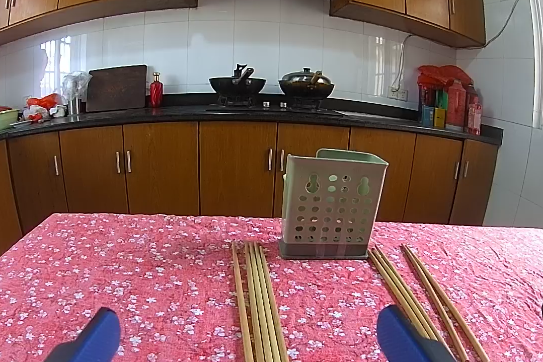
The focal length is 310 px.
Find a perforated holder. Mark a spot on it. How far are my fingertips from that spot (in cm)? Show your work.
Where the fingertips would meet: pixel (250, 305), depth ≈ 13.1 cm
Perforated holder: pixel (327, 210), depth ≈ 38.2 cm
Ahead = object depth - fingertip depth = 38.2 - 13.1 = 25.1 cm
Right of the fingertips ≈ 9.7 cm
Down from the fingertips ≈ -5.3 cm
Straight-line distance = √(ahead² + right² + down²) = √(25.1² + 9.7² + (-5.3)²) = 27.4 cm
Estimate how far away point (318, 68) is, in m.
1.778
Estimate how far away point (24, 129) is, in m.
1.279
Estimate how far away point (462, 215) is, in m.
1.652
